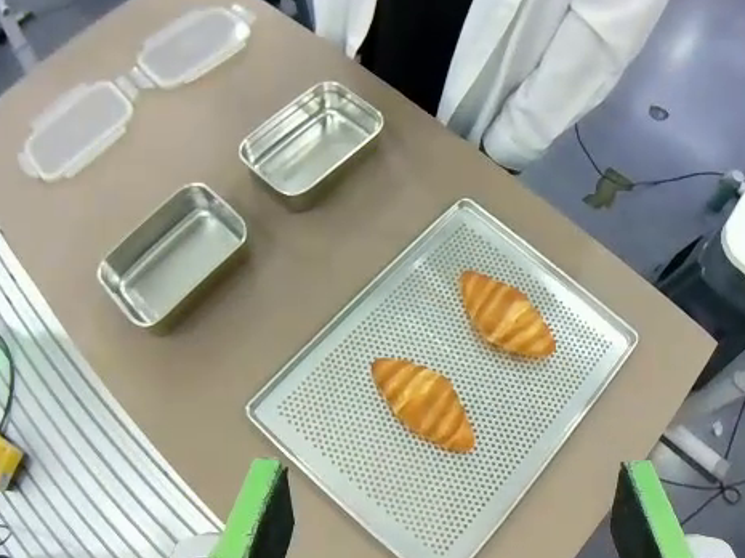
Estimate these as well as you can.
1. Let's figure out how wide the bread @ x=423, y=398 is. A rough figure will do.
68 millimetres
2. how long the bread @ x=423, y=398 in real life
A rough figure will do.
146 millimetres
